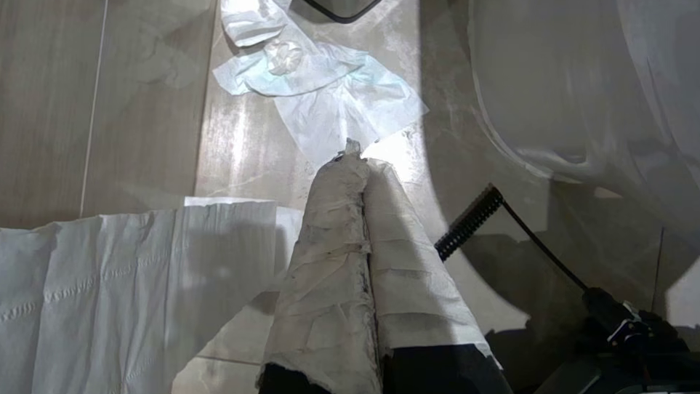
What's the camera's distance to the spot at pixel 530,208?
(a) 11 cm
(b) 64 cm
(c) 36 cm
(d) 20 cm

(b)

Of the spot at pixel 629,272 and the spot at pixel 46,13, which has the smaller depth?
(a) the spot at pixel 629,272
(b) the spot at pixel 46,13

(b)

Along the viewing direction, how far away is the spot at pixel 41,70?
(a) 44 cm
(b) 27 cm
(c) 10 cm
(d) 16 cm

(b)

Measured from the camera, is the spot at pixel 134,284 farther than the spot at pixel 597,1?
(a) Yes
(b) No

(b)

Along the viewing direction, how far away is the spot at pixel 273,218?
(a) 15 cm
(b) 30 cm
(c) 115 cm
(d) 59 cm

(d)

Now find how far the spot at pixel 530,208 is from the spot at pixel 597,1.
(a) 34 cm
(b) 69 cm

(a)

